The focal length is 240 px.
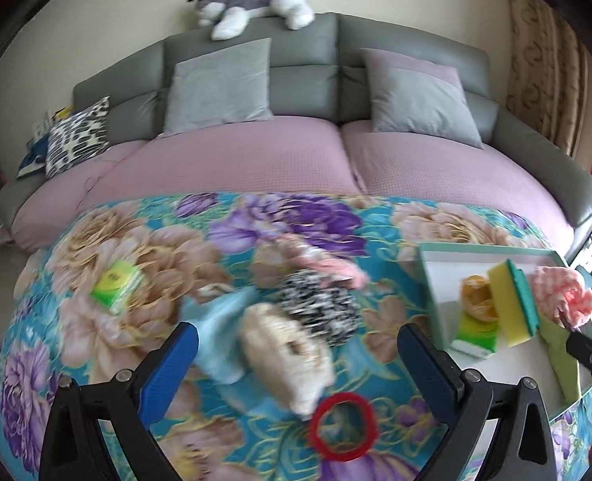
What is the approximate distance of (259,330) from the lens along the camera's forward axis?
0.148 meters

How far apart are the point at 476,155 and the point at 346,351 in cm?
71.1

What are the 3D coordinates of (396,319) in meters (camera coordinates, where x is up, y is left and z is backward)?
(-0.077, -0.099, -0.212)

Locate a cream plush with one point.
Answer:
(286,355)

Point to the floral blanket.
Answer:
[114, 230]

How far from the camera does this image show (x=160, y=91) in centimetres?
82.6

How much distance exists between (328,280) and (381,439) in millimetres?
146

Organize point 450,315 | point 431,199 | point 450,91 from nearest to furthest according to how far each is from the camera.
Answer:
point 450,315 < point 431,199 < point 450,91

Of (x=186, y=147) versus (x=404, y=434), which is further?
(x=186, y=147)

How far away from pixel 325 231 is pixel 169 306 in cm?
20.9

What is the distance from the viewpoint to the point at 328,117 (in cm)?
83.1

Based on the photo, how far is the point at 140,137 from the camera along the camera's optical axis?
87.5 centimetres

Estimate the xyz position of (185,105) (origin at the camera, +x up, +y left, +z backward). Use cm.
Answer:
(47.4, 38.0, -67.2)

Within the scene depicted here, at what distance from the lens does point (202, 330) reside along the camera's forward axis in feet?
0.482

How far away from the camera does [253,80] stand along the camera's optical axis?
680 mm

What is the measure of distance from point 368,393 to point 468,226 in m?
0.301

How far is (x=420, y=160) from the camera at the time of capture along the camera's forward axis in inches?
19.20

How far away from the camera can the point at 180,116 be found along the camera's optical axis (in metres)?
0.678
